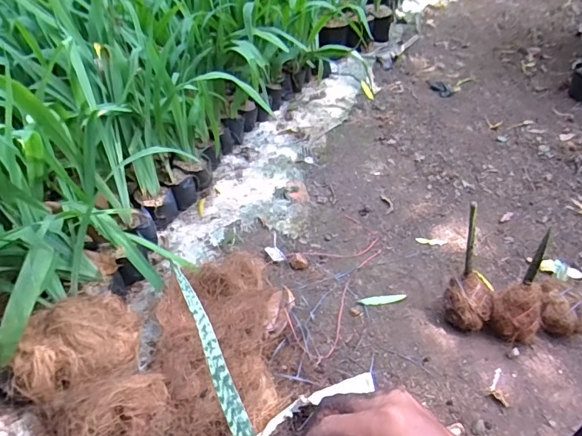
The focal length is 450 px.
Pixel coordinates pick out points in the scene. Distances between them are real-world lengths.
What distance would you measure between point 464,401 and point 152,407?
0.517 m

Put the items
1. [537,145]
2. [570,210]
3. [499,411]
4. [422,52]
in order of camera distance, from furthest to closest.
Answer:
1. [422,52]
2. [537,145]
3. [570,210]
4. [499,411]

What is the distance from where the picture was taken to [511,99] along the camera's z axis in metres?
1.565

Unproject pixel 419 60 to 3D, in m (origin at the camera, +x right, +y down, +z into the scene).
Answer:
(0.529, -0.646, 1.816)

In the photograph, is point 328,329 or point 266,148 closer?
point 328,329

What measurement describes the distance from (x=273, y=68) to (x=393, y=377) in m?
1.004

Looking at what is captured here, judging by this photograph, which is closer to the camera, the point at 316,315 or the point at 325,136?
the point at 316,315

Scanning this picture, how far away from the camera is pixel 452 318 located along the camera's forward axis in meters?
0.866

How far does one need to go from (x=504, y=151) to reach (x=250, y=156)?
0.770m

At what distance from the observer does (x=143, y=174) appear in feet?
3.236

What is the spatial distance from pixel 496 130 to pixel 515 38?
31.75 inches

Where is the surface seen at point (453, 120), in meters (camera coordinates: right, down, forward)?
(0.541, -0.323, 1.463)

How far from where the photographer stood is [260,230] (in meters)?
1.068

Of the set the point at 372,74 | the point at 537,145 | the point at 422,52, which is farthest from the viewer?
the point at 422,52

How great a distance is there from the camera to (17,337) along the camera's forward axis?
2.177 feet

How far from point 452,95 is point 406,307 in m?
0.972

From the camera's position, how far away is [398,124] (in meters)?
1.448

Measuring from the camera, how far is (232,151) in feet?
4.193

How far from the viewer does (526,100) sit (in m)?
1.550

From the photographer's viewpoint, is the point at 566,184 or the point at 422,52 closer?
the point at 566,184

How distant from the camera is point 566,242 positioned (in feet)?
3.468

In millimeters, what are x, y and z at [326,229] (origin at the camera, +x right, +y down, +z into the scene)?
(88, 28, 1094)

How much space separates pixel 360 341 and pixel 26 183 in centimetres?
66.1
